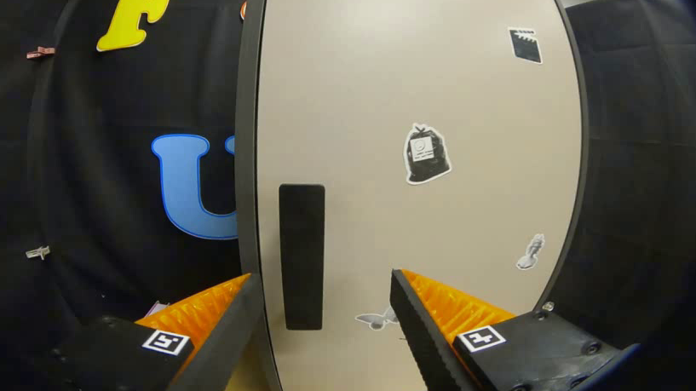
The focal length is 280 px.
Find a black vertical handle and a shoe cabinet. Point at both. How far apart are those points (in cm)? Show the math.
Black vertical handle: pixel (301, 255), depth ≈ 21.3 cm
Shoe cabinet: pixel (422, 121), depth ≈ 21.8 cm
Gap in the image plane ≈ 16.0 cm
Depth gap = 21.8 - 21.3 = 0.5 cm
Straight-line distance = √(gap in the image plane² + depth gap²) = √(16.0² + 0.5²) = 16.0 cm
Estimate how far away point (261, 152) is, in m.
0.208
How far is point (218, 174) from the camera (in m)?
0.663
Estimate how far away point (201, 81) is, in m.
0.662
